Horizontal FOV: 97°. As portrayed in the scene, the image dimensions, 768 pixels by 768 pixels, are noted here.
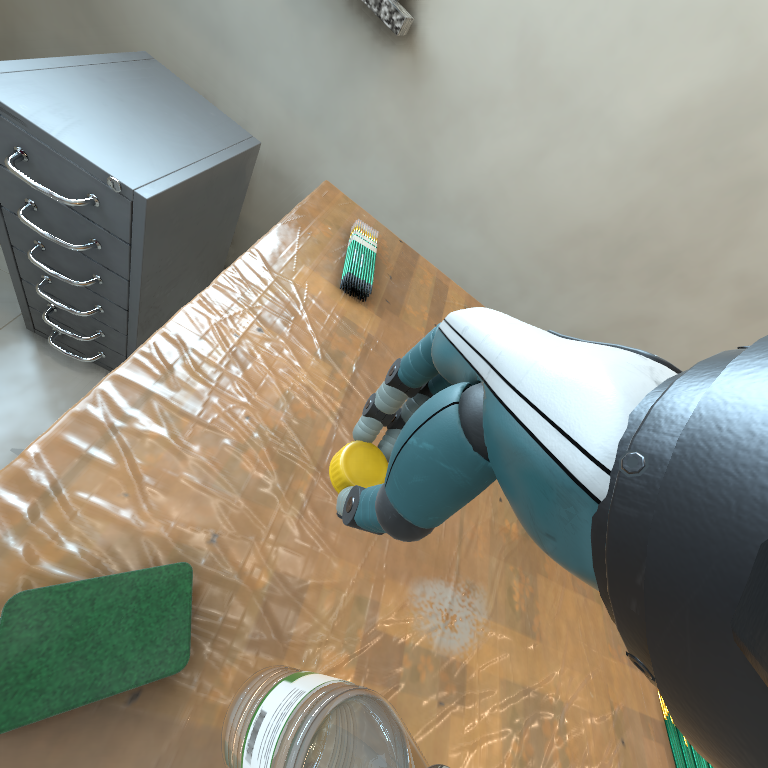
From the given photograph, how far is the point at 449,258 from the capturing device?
1.016m

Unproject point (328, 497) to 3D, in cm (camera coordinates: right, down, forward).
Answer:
(-6.0, 12.2, 36.3)

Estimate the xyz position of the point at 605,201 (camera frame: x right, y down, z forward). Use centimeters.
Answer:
(54.3, -44.7, 82.8)

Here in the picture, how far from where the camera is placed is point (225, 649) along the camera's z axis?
258mm

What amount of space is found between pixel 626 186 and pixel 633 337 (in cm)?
46.8

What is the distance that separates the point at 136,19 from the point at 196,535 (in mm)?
1165

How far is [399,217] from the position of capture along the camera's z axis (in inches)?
37.96

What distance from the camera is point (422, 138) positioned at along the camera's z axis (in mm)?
820

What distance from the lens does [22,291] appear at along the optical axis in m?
0.786

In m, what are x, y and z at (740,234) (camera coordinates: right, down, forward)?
(0.859, -0.360, 0.815)

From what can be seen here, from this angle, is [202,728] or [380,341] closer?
[202,728]

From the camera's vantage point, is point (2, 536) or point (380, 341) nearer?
point (2, 536)

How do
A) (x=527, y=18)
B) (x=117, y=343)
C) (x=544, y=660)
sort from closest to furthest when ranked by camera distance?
(x=544, y=660) < (x=527, y=18) < (x=117, y=343)

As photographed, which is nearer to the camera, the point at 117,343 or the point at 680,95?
the point at 680,95

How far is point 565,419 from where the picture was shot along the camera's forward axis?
0.062 meters

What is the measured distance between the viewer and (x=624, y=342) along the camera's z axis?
1.084 metres

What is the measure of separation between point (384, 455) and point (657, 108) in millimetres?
969

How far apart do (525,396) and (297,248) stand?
54.1cm

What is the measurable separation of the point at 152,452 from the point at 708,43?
110.2 centimetres

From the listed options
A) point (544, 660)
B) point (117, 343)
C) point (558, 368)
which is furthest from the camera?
point (117, 343)

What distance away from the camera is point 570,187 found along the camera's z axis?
32.44 inches

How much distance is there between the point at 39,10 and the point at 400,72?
2.914 feet

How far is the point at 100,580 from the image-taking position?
0.217 meters
